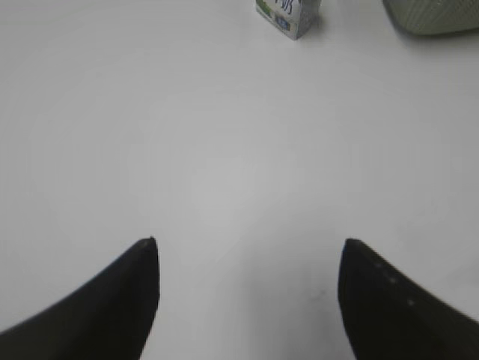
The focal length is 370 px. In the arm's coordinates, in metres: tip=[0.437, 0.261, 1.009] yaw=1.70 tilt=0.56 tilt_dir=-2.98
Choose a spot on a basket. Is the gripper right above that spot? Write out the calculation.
Basket: pixel (435, 15)
Going straight down, the gripper lands at: (248, 252)
Gap right in the picture ≈ 0.183 m
Gap up in the picture ≈ 0.233 m
Picture right, in the arm's axes = (cos(yaw), sin(yaw)) = (cos(1.70), sin(1.70)) = (-0.129, 0.992)
Picture up, in the arm's axes = (-sin(yaw), cos(yaw)) = (-0.992, -0.129)
Move = gap right × picture right + gap up × picture up = 0.183 × (-0.129, 0.992) + 0.233 × (-0.992, -0.129) = (-0.255, 0.151) m
Goal = tip + move = (0.437, 0.261) + (-0.255, 0.151) = (0.182, 0.412) m
Length of the move = √((-0.255)² + 0.151²) = 0.296 m
Lined up (within 0.02 m)? 0.296 ≥ 0.02, so no
